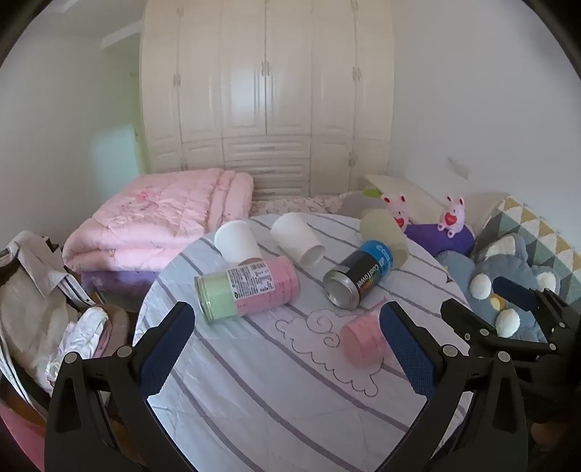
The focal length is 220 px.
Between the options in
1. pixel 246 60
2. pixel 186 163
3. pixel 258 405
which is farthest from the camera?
pixel 186 163

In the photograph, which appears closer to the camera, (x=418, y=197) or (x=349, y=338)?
(x=349, y=338)

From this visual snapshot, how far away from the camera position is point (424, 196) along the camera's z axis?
4.464 ft

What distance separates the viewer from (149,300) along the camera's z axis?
0.994 feet

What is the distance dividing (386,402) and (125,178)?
11.387ft

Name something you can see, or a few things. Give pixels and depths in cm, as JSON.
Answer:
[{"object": "pale green cup", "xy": [384, 232], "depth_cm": 36.6}, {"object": "folded pink quilt", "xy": [159, 221], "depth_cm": 84.5}, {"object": "pink cup", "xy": [363, 337], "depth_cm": 20.7}]

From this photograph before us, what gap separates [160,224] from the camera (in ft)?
2.700

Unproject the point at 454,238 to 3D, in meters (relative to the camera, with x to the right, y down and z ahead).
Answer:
(0.676, 0.000, 0.712)

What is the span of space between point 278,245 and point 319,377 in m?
0.240

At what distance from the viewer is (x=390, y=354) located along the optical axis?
0.231 meters

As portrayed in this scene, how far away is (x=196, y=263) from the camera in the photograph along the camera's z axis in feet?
1.262

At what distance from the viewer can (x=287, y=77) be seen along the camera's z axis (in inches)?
60.24

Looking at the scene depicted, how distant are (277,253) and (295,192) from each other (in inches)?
68.72

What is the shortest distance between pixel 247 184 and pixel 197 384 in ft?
4.485

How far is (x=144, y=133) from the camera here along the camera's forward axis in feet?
5.394

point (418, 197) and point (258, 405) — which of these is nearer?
point (258, 405)

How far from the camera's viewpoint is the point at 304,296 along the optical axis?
0.325 metres

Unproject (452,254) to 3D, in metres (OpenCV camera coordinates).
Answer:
(0.623, 0.060, 0.668)
